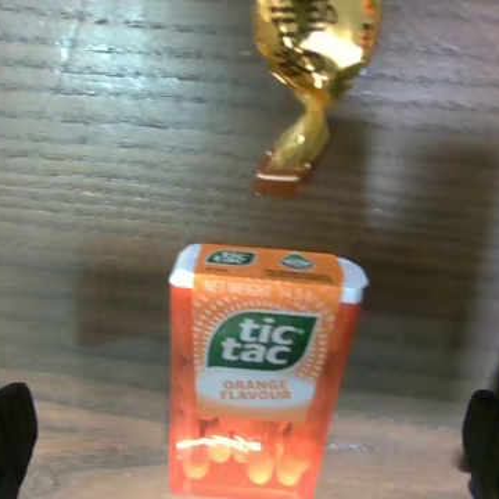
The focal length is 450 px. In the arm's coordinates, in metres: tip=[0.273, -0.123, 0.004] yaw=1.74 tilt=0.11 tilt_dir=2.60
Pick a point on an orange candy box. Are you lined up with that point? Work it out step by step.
Orange candy box: pixel (265, 369)
Spot straight below the gripper: (240, 416)
Gap right in the picture ≈ 0.005 m
Gap up in the picture ≈ 0.014 m
Picture right, in the arm's axes = (cos(yaw), sin(yaw)) = (cos(1.74), sin(1.74)) = (-0.168, 0.986)
Picture up, in the arm's axes = (-sin(yaw), cos(yaw)) = (-0.986, -0.168)
Move = gap right * picture right + gap up * picture up = 0.005 * (-0.168, 0.986) + 0.014 * (-0.986, -0.168) = (-0.015, 0.003) m
Target = tip + move = (0.273, -0.123) + (-0.015, 0.003) = (0.258, -0.120) m
Distance to move = sqrt((-0.015)^2 + 0.003^2) = 0.015 m
Lined up (within 0.02 m)? 0.015 < 0.02, so yes
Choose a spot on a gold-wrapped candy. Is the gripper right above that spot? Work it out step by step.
Gold-wrapped candy: pixel (312, 42)
Spot straight below the gripper: (240, 416)
Gap right in the picture ≈ 0.012 m
Gap up in the picture ≈ 0.073 m
Picture right, in the arm's axes = (cos(yaw), sin(yaw)) = (cos(1.74), sin(1.74)) = (-0.168, 0.986)
Picture up, in the arm's axes = (-sin(yaw), cos(yaw)) = (-0.986, -0.168)
Move = gap right * picture right + gap up * picture up = 0.012 * (-0.168, 0.986) + 0.073 * (-0.986, -0.168) = (-0.074, 0.000) m
Target = tip + move = (0.273, -0.123) + (-0.074, 0.000) = (0.199, -0.123) m
Distance to move = sqrt((-0.074)^2 + 0.000^2) = 0.074 m
Lined up (within 0.02 m)? 0.074 >= 0.02, so no
